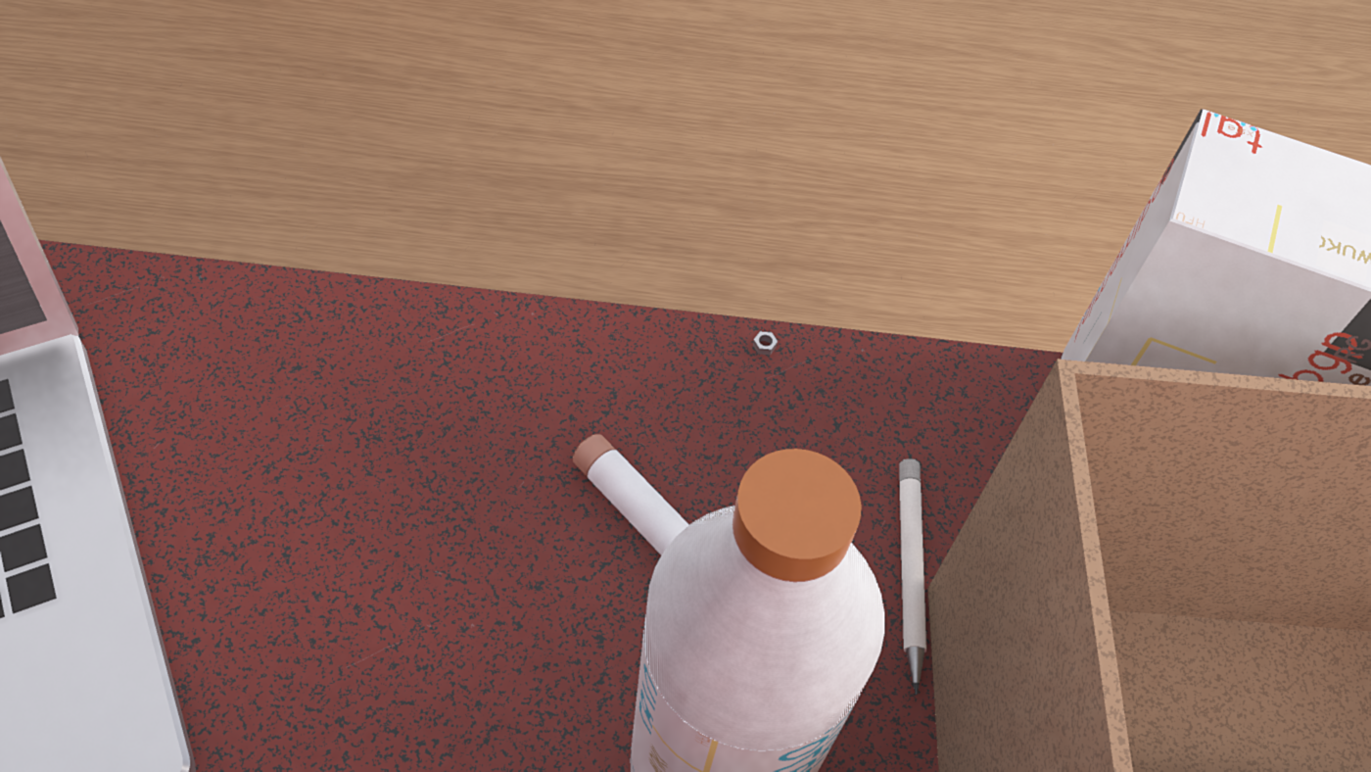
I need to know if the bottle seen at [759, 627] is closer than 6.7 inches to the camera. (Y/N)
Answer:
N
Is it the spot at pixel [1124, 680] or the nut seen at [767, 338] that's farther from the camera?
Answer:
the nut seen at [767, 338]
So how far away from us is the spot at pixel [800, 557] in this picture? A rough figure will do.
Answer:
about 11 inches
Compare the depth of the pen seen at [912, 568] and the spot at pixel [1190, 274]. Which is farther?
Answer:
the pen seen at [912, 568]
